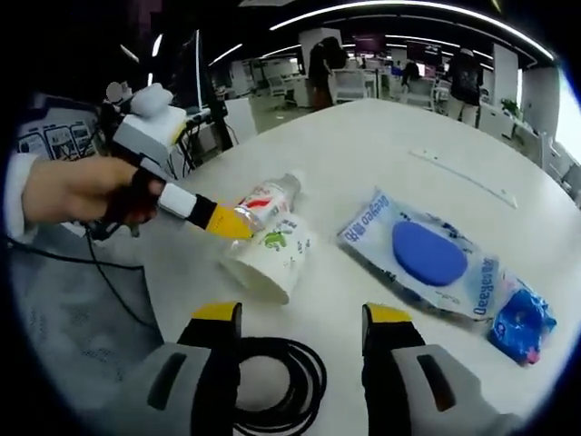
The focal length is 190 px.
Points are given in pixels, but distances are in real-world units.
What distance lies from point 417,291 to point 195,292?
262 millimetres

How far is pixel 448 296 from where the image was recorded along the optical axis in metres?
0.147

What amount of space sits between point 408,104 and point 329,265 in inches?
108.82

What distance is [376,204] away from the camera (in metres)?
0.242

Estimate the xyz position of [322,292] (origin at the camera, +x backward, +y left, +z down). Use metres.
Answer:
(-0.195, -0.025, 0.076)

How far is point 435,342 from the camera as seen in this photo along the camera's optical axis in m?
0.126

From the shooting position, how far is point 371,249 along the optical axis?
0.692 ft

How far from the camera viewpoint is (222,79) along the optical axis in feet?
12.921

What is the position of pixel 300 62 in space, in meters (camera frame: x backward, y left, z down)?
(-3.868, -0.037, -4.311)

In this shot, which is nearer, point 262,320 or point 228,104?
point 262,320

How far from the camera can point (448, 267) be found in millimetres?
168

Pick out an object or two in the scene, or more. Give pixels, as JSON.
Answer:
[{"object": "small blue packet", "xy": [519, 320]}]

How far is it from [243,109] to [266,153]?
1670 mm

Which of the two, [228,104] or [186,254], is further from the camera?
[228,104]

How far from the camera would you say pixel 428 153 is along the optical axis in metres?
0.368

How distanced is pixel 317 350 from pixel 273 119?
3.936 metres

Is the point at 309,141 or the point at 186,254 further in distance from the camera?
the point at 309,141

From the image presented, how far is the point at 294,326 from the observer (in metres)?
0.172
